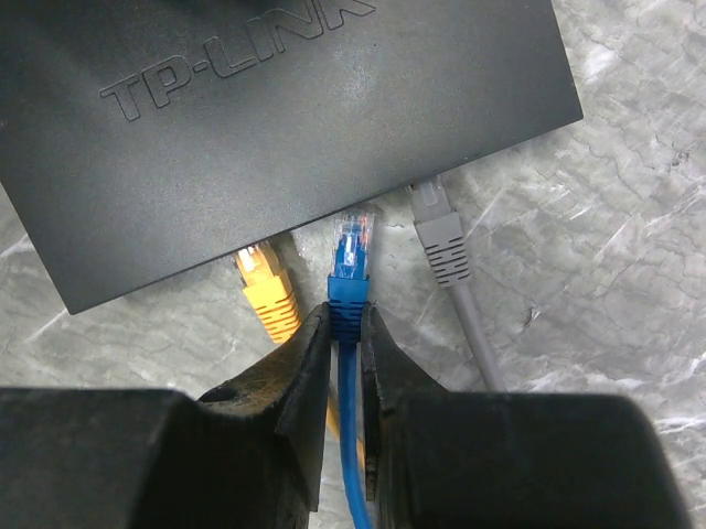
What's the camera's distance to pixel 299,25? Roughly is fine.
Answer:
Roughly 11 cm.
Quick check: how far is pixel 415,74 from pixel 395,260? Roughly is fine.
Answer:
About 6 cm apart.
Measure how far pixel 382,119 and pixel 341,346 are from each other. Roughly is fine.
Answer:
7 cm or so.
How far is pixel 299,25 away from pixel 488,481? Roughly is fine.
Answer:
About 11 cm apart.
